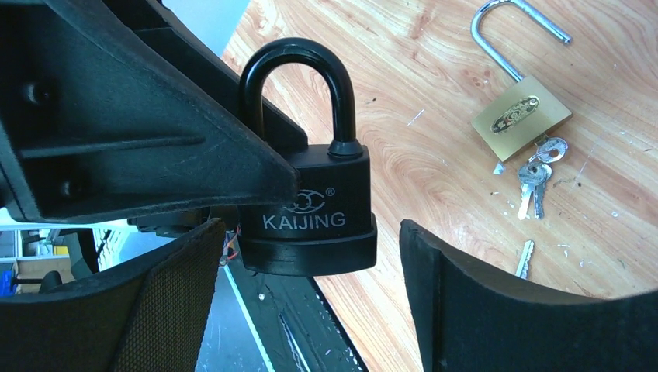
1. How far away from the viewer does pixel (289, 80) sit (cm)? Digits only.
46.2
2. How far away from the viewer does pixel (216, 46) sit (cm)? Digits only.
61.4
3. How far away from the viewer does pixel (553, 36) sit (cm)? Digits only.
26.0
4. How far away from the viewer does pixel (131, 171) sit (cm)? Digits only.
10.9
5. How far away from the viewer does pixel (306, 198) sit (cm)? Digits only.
12.1
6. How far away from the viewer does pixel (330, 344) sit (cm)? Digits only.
36.8
